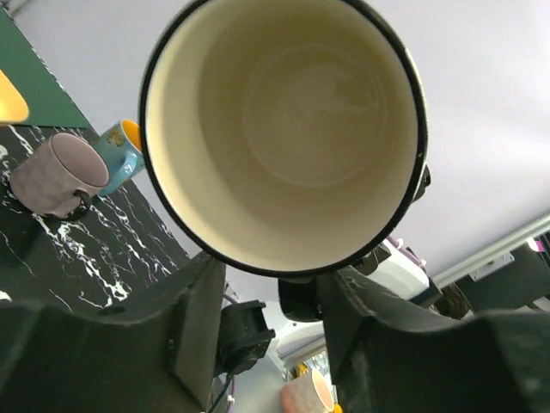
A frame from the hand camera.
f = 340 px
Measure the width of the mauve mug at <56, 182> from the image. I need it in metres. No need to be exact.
about 0.12 metres
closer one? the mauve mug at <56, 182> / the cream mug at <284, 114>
the cream mug
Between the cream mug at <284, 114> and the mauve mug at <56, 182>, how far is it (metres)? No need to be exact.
about 0.38 metres
